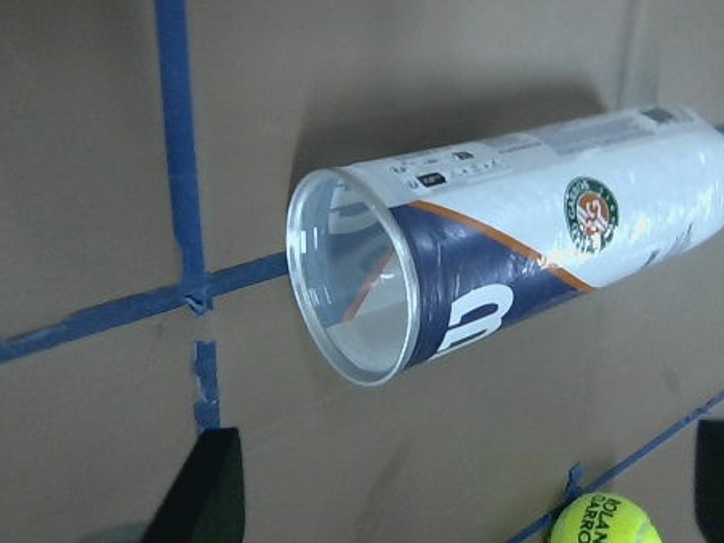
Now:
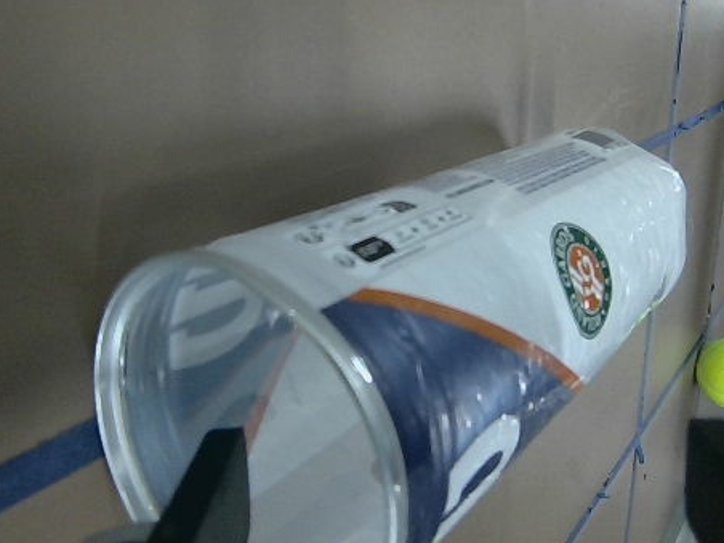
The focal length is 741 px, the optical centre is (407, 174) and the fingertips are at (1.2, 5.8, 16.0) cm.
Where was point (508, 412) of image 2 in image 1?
[502, 283]
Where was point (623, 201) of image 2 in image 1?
[653, 166]
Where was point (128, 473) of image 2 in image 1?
[300, 283]
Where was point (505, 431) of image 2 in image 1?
[499, 293]
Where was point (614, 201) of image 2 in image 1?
[642, 165]
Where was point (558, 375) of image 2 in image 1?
[550, 271]
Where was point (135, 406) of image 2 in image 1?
[307, 248]
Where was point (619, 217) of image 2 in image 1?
[643, 177]
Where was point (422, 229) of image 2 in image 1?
[469, 171]
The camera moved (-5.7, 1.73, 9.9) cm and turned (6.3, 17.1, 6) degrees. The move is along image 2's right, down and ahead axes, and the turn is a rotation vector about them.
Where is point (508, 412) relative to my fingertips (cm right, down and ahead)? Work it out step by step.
Match in image 1: (502, 283)
Lens distortion: small
Corrected for the turn = (502, 283) rotated by (-6.3, -17.1, -6) degrees = (295, 370)
Disparity in x = 295 - 508 = -213 px
Pixels from centre = 295 - 407 = -112 px
Depth = (focal length * move right - pixels from centre * move ahead) / disparity = (741 * (-5.7) - (-112) * 9.9) / (-213) = (-4223.7 - (-1108.8)) / (-213) = -3114.9 / (-213) = 14.6 cm
Right of the camera = (x - centre x) * depth / focal length = (508 - 407) * 14.6 / 741 = 2.0 cm
Down from the camera = (y - centre y) * depth / focal length = (412 - 174) * 14.6 / 741 = 4.7 cm
Offset = (right, down, depth) - fingertips = (2.0, 4.7, 14.6) - (1.2, 5.8, 16.0) = (0.8, -1.1, -1.4) cm
Is that point where the fingertips would close? maybe
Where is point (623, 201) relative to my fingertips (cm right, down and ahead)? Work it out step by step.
Match in image 1: (653, 166)
Lens distortion: small
Corrected for the turn = (653, 166) rotated by (-6.3, -17.1, -6) degrees = (426, 233)
Disparity in x = 426 - 623 = -197 px
Pixels from centre = 426 - 407 = 19 px
Depth = (focal length * move right - pixels from centre * move ahead) / disparity = (741 * (-5.7) - 19 * 9.9) / (-197) = (-4223.7 - 188.1) / (-197) = -4411.8 / (-197) = 22.4 cm
Right of the camera = (x - centre x) * depth / focal length = (623 - 407) * 22.4 / 741 = 6.5 cm
Down from the camera = (y - centre y) * depth / focal length = (201 - 174) * 22.4 / 741 = 0.8 cm
Offset = (right, down, depth) - fingertips = (6.5, 0.8, 22.4) - (1.2, 5.8, 16.0) = (5.3, -5.0, 6.4) cm
Is that point where the fingertips would close? no
